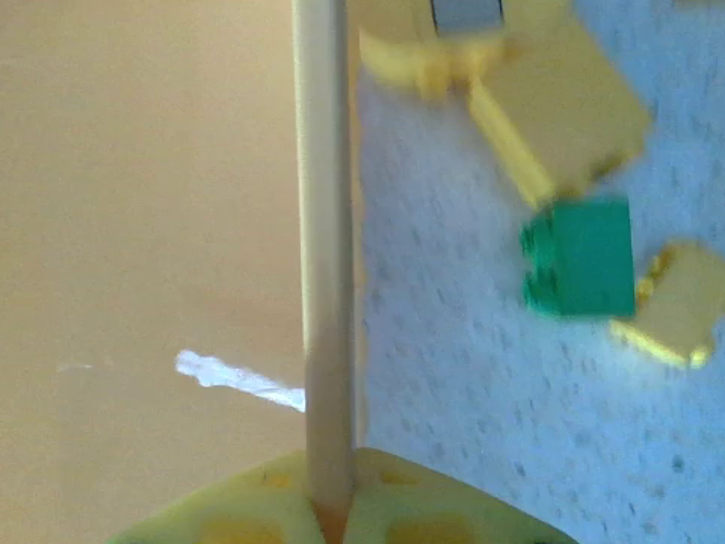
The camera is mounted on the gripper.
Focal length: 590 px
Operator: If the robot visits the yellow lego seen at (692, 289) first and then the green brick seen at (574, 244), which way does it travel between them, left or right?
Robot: left
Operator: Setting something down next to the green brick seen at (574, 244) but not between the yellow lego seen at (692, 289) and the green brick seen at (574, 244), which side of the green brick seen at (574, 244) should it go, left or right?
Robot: left
